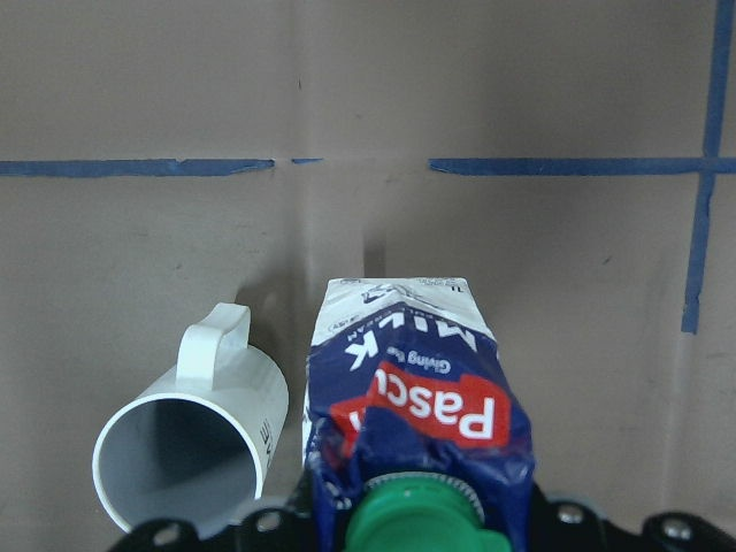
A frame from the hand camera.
From the camera, how far is the point at (290,192)? Give it in cm. A rough figure will do. Return JSON.
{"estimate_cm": 32}
What's the camera depth reading for the point at (335,202)? Give it in cm. A rough figure will do. Return JSON.
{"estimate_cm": 32}
Give the depth of the point at (634,153) relative to the camera. Give it in cm. A rough figure will do. Return JSON.
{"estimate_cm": 31}
The point at (641,411) is how far from the camera? Give it in cm. A rough figure will do. Return JSON.
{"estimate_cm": 34}
I'd like the distance from the camera to the point at (619,300). Give it in cm. A rough figure will do. Return JSON.
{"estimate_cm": 33}
